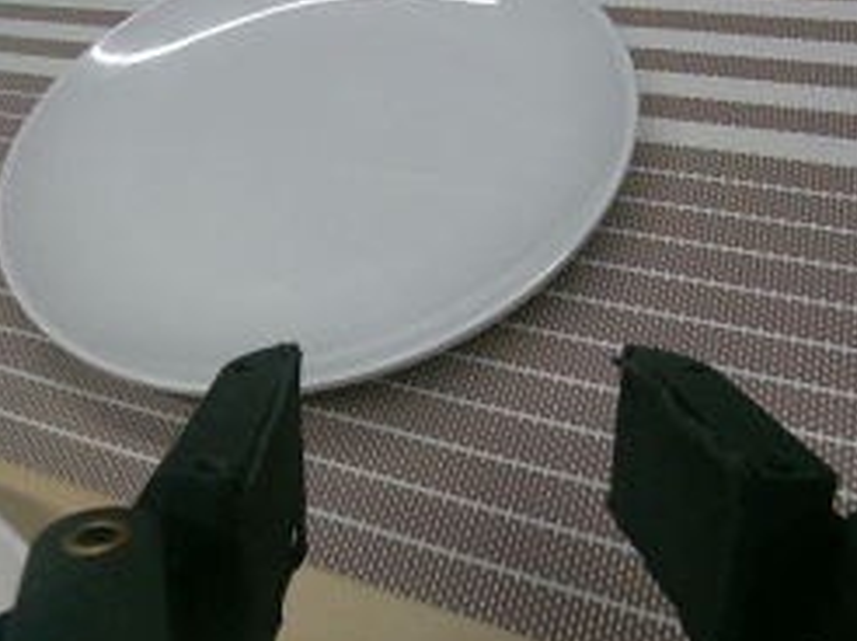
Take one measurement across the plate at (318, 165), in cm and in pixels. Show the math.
Actual size ≈ 19.4 cm
Edge pixels: (10, 289), (622, 44)
Apparent size = √((622 - 10)² + (289 - 44)²) = 659 px
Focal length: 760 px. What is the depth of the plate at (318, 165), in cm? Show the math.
Depth = focal length · actual size / apparent size = 760 · 19.4 / 659 = 22.4 cm
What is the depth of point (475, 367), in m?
0.20
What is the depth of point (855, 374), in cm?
17.9
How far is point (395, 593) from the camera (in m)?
0.17
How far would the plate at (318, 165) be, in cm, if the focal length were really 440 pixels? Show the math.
Depth = focal length · actual size / apparent size = 440 · 19.4 / 659 = 13.0 cm
